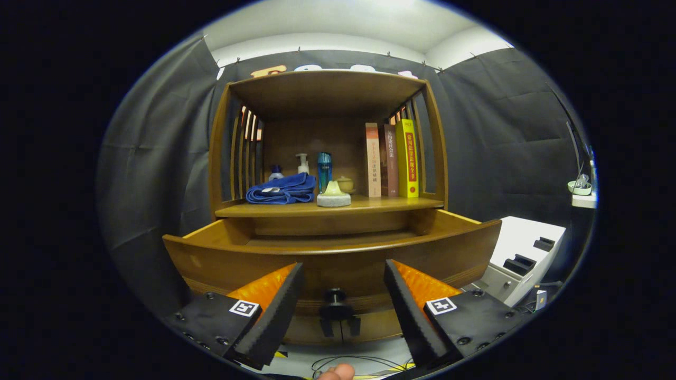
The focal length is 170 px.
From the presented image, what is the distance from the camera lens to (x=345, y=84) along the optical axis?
0.411 metres

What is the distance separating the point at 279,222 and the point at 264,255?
364mm

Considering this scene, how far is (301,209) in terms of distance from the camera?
0.357 m

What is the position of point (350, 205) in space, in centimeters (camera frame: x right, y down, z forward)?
(1.8, 2.2, 40.4)

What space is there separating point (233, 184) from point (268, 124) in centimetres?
41.8

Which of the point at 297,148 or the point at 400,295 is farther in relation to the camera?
the point at 297,148

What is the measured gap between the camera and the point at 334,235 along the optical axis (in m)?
0.514

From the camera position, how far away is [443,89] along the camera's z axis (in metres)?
1.051

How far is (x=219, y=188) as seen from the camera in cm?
35.1

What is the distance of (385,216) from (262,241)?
38.3 cm

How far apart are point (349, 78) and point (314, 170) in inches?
17.42

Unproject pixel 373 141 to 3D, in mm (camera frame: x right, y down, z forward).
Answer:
(102, -213, 543)

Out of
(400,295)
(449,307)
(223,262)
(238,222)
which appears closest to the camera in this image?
(449,307)

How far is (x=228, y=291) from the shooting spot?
16.0 cm

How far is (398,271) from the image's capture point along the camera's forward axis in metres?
0.121

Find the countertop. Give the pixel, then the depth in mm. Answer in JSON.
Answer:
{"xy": [327, 207], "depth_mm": 383}

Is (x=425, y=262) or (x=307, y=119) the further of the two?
(x=307, y=119)

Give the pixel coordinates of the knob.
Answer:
[335,296]

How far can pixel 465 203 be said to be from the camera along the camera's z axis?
113.3cm
